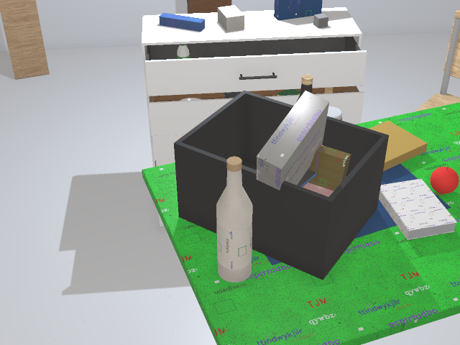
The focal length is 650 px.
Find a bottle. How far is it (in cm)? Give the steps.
Location: (234, 227)
Endpoints: (216, 219), (251, 219)
Span in the image = 251 − 216 = 35 px
Physical span ≈ 7.3 cm
Depth = focal length × physical span / span in the image = 650 × 7.3 / 35 = 135.6 cm
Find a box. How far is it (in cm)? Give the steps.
Location: (293, 142)
Endpoints: (267, 184), (325, 100)
Span in the image = √((325 − 267)² + (184 − 100)²) = 102 px
Physical span ≈ 21.9 cm
Depth = focal length × physical span / span in the image = 650 × 21.9 / 102 = 139.6 cm
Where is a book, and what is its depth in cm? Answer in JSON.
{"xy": [415, 209], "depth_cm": 158.6}
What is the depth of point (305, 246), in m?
1.411
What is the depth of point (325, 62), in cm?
251.0
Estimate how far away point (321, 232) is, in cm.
136.3
